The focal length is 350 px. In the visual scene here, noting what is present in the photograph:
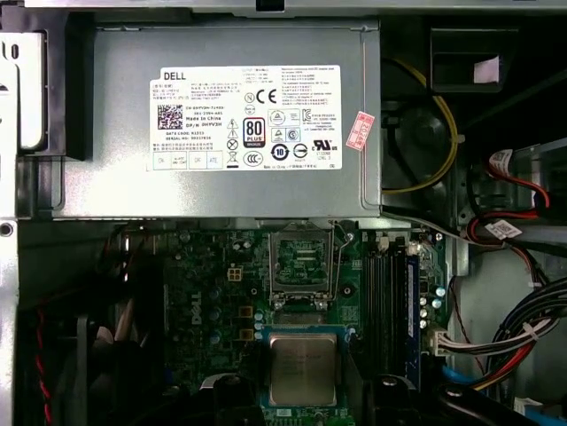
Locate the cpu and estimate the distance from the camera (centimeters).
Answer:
(304, 368), 15.2 centimeters

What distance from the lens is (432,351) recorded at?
0.866 ft

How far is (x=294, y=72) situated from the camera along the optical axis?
142 mm

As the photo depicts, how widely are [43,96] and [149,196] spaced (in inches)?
2.07

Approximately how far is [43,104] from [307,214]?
0.356 ft

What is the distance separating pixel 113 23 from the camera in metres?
0.140

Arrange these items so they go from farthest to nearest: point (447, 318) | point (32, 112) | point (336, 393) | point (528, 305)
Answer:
point (447, 318) > point (528, 305) > point (336, 393) > point (32, 112)

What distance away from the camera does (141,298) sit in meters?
0.210

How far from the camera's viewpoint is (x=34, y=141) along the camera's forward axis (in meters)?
0.130

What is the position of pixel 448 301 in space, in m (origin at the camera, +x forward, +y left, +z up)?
(0.291, -0.139, -0.069)

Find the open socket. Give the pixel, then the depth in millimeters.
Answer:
[300,266], 283 millimeters

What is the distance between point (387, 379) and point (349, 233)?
176 millimetres

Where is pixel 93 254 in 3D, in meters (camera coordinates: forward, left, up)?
(0.191, 0.103, -0.020)

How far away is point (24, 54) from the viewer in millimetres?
129

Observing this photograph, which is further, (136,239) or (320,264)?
(320,264)

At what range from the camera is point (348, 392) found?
0.450 feet

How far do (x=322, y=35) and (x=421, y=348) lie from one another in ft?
0.787

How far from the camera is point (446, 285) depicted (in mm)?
290

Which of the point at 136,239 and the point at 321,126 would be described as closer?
the point at 321,126
